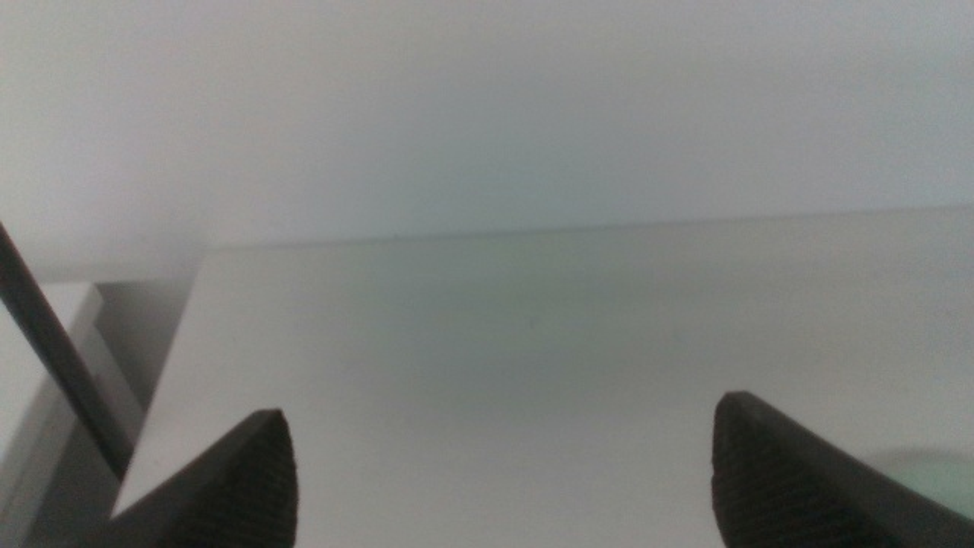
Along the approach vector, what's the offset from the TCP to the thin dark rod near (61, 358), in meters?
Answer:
About 0.263 m
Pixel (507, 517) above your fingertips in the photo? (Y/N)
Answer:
N
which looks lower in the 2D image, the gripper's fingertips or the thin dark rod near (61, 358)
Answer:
The gripper's fingertips
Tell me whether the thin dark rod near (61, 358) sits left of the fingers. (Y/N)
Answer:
Y
